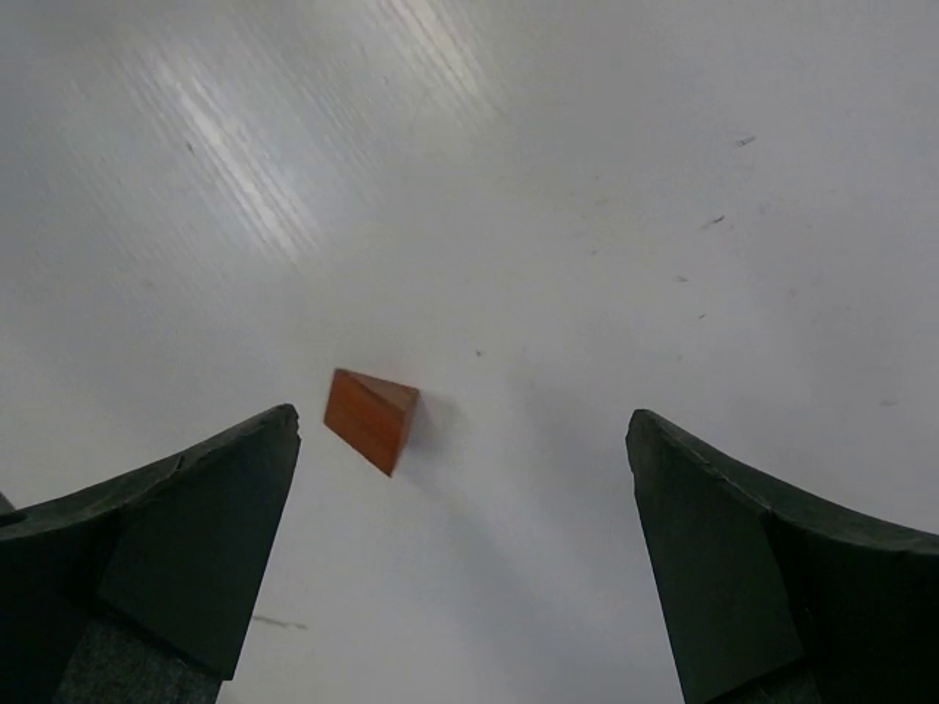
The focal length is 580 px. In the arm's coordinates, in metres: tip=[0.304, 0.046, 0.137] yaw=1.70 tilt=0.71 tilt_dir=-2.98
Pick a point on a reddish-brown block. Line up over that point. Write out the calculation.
Reddish-brown block: pixel (370, 411)
Where the gripper would land: (481, 344)
Offset right in the image ≈ -0.048 m
Offset up in the image ≈ -0.026 m
Image right, in the arm's axes = (cos(yaw), sin(yaw)) = (cos(1.70), sin(1.70)) = (-0.129, 0.992)
Image up, in the arm's axes = (-sin(yaw), cos(yaw)) = (-0.992, -0.129)
Move = offset right × image right + offset up × image up = -0.048 × (-0.129, 0.992) + (-0.026) × (-0.992, -0.129) = (0.032, -0.044) m
Target = tip + move = (0.304, 0.046) + (0.032, -0.044) = (0.336, 0.002) m
Length of the move = √(0.032² + (-0.044)²) = 0.054 m
Lined up already (within 0.02 m)? 0.054 ≥ 0.02, so no
